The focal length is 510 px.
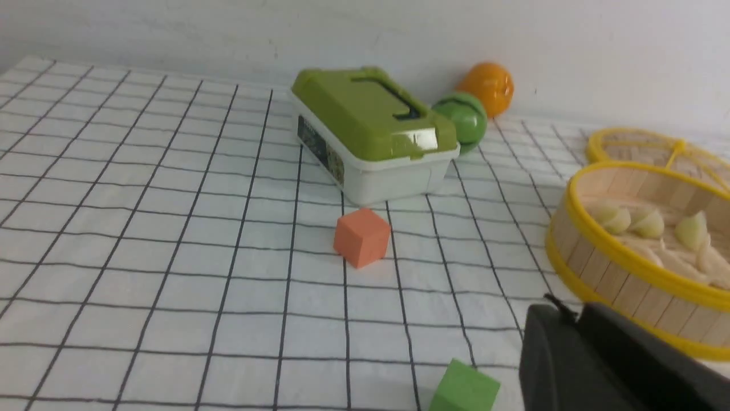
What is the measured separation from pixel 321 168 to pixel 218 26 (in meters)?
0.308

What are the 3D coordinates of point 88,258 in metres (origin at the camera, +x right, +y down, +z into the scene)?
(-0.224, 0.038, 0.415)

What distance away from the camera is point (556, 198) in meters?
0.620

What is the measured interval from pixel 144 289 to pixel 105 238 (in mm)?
74

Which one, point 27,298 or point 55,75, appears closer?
point 27,298

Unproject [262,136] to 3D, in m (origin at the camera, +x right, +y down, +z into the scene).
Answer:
(-0.131, -0.092, 0.634)

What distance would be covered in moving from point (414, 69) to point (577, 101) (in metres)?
0.287

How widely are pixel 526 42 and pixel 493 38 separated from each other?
2.11 inches

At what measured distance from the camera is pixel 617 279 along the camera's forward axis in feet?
1.442

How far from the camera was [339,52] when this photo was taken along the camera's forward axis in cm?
78.0

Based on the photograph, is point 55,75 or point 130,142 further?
point 55,75

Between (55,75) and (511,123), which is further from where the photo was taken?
(511,123)

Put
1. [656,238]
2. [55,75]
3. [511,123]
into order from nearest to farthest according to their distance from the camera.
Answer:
[656,238] → [55,75] → [511,123]

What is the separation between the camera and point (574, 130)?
814 mm

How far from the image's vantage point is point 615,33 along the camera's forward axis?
0.805 m

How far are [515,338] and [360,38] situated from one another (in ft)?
1.715

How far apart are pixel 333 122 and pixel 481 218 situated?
188mm

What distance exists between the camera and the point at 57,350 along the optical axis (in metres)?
0.341

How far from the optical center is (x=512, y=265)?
19.50 inches

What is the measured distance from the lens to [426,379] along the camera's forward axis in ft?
1.210

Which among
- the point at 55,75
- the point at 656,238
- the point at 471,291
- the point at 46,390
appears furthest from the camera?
the point at 55,75

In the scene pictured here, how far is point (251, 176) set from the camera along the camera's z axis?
1.819 feet

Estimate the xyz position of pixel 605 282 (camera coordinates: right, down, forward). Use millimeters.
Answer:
(206, 61, 450)
